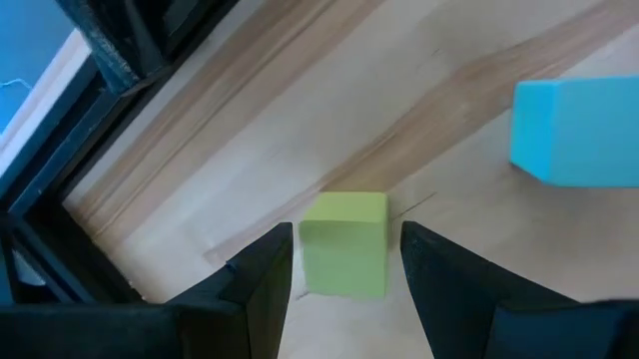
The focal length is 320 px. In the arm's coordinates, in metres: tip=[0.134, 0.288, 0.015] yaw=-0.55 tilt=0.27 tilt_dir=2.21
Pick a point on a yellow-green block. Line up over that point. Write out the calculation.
Yellow-green block: at (344, 244)
Spot straight below the gripper: (351, 238)
Error right in the picture ≈ -0.003 m
Error up in the picture ≈ -0.002 m
Picture right, in the arm's axes = (cos(yaw), sin(yaw)) = (cos(-0.55), sin(-0.55)) = (0.853, -0.523)
Picture up, in the arm's axes = (-sin(yaw), cos(yaw)) = (0.523, 0.853)
Move = error right · picture right + error up · picture up = -0.003 · (0.853, -0.523) + (-0.002) · (0.523, 0.853) = (-0.004, 0.000) m
New position = tip + move = (0.134, 0.288) + (-0.004, 0.000) = (0.130, 0.288) m
Distance to move = √((-0.004)² + 0.000²) = 0.004 m
Lined up to begin with (within 0.02 m)? 0.004 < 0.02, so yes
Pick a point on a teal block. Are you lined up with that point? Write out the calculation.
Teal block: at (574, 131)
Spot straight below the gripper: (351, 238)
Error right in the picture ≈ 0.059 m
Error up in the picture ≈ 0.037 m
Picture right, in the arm's axes = (cos(yaw), sin(yaw)) = (cos(-0.55), sin(-0.55)) = (0.853, -0.523)
Picture up, in the arm's axes = (-sin(yaw), cos(yaw)) = (0.523, 0.853)
Move = error right · picture right + error up · picture up = 0.059 · (0.853, -0.523) + 0.037 · (0.523, 0.853) = (0.070, 0.001) m
New position = tip + move = (0.134, 0.288) + (0.070, 0.001) = (0.204, 0.289) m
Distance to move = √(0.070² + 0.001²) = 0.070 m
Lined up (within 0.02 m)? 0.070 ≥ 0.02, so no
